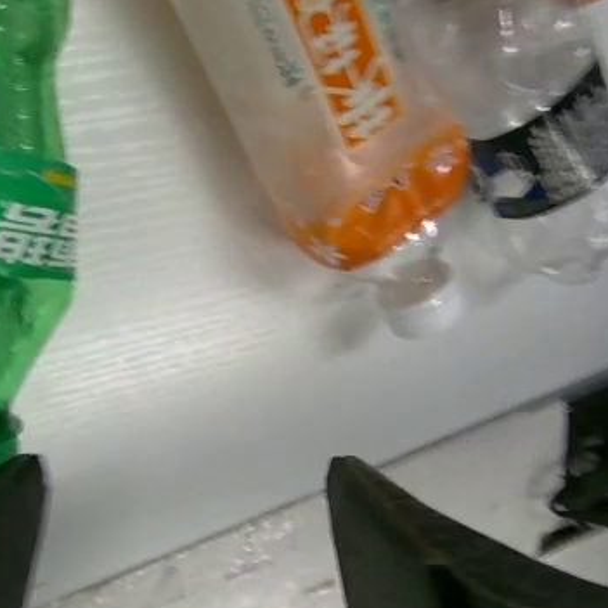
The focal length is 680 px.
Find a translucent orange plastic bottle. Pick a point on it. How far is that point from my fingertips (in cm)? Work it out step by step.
Where the fingertips would meet: at (180, 468), depth ≈ 14.9 cm
Translucent orange plastic bottle: at (359, 155), depth ≈ 21.2 cm
Forward = object depth − fingertip depth = 21.2 − 14.9 = 6.3 cm
Right of the fingertips ≈ 5.3 cm
Down from the fingertips ≈ -9.1 cm
Straight-line distance = √(forward² + right² + down²) = √(6.3² + 5.3² + (-9.1)²) = 12.3 cm
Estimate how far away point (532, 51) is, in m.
0.238
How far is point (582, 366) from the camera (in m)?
0.382
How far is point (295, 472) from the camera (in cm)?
31.0
